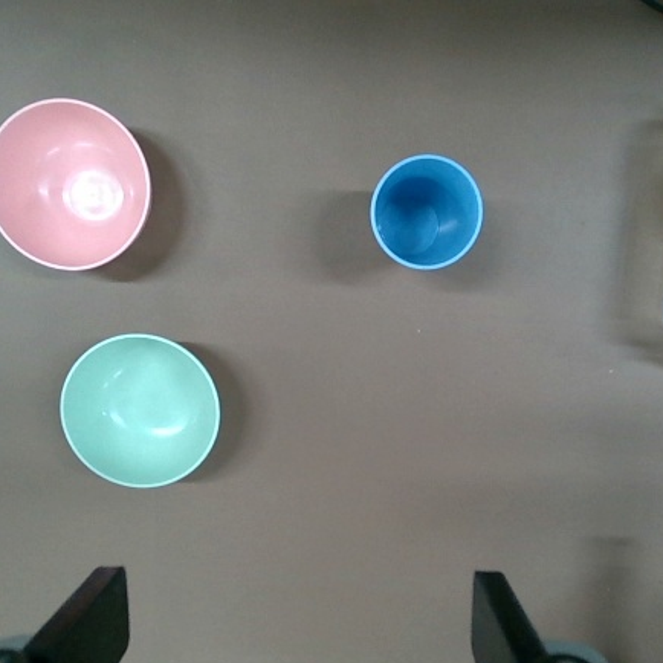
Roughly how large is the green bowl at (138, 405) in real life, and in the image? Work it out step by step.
Physical size: about 13.7 cm
Edges: (65, 385), (216, 436)
Size in the image = sqrt((216 - 65)^2 + (436 - 385)^2) = 159 px
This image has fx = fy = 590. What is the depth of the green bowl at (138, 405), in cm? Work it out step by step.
Depth = focal length * physical size / size in the image = 590 * 13.7 / 159 = 50.8 cm
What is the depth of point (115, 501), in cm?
57.8
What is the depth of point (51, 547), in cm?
58.3
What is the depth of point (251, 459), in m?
0.574
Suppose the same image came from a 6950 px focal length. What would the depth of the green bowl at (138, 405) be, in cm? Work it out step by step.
Depth = focal length * physical size / size in the image = 6950 * 13.7 / 159 = 598.8 cm
